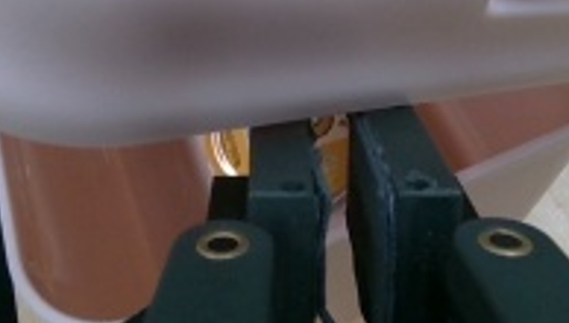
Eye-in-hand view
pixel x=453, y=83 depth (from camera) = 0.103 m.
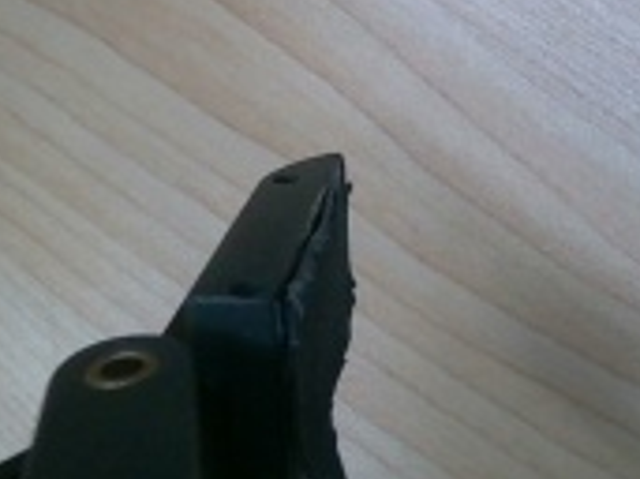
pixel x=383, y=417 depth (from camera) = 0.144 m.
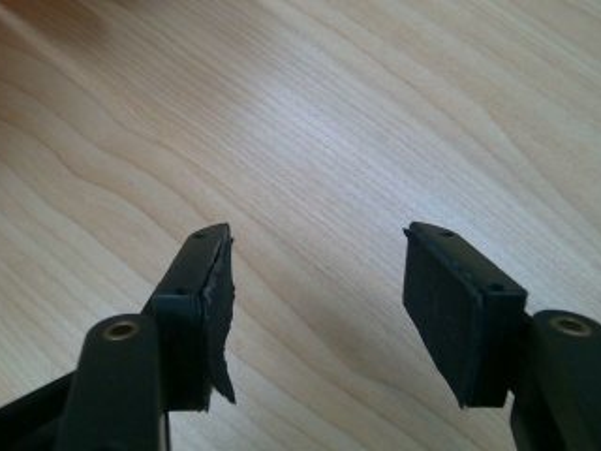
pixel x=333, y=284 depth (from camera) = 0.150 m.
